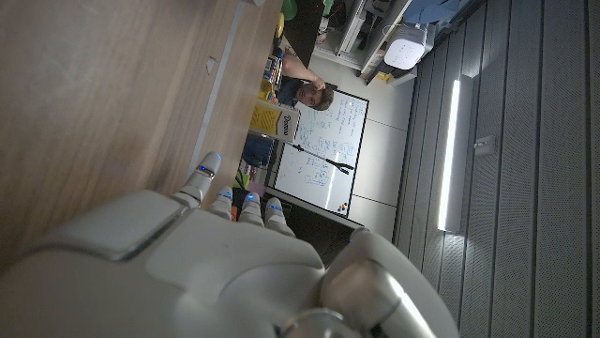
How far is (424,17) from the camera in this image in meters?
1.72

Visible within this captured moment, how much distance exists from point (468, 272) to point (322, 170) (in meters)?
1.33

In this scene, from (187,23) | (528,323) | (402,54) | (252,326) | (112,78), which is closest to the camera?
(252,326)

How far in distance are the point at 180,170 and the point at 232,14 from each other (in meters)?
0.19

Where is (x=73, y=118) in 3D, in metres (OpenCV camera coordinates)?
(-0.105, -0.024, 0.098)

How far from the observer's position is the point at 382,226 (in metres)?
2.40

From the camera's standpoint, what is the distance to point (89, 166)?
112 millimetres

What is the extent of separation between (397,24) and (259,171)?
181.5 cm

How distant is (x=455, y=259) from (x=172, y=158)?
2.02m

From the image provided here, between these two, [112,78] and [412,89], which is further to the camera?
[412,89]

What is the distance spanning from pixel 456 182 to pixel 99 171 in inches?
82.16

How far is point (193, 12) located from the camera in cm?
17.4

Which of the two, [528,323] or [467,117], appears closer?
[528,323]

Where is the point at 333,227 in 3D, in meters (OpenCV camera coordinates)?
(0.133, 0.176, 0.739)

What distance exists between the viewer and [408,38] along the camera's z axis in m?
1.81

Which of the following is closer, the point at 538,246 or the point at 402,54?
the point at 538,246

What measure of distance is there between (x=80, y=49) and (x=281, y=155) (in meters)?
2.01

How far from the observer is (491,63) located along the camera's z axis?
168.7cm

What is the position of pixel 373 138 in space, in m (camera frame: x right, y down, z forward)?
(0.947, -0.401, 2.533)

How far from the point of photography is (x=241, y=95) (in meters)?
0.38

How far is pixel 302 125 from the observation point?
2.15 m

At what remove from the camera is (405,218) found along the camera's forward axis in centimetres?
226.4

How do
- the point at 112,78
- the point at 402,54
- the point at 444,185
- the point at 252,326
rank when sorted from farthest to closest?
the point at 402,54, the point at 444,185, the point at 112,78, the point at 252,326
